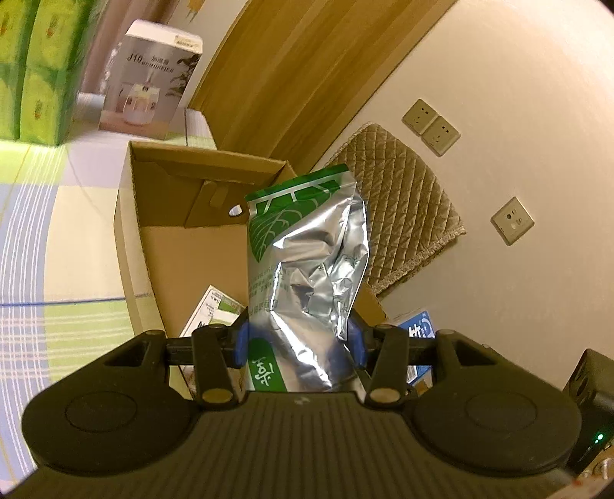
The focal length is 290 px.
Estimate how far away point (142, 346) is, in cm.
8.1
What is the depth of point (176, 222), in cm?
35.6
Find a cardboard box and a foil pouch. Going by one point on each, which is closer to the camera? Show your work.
Cardboard box: at (180, 240), depth ≈ 35.7 cm
Foil pouch: at (307, 255), depth ≈ 13.3 cm
Depths: 13.3 < 35.7
Closer: foil pouch
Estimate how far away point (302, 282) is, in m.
0.128
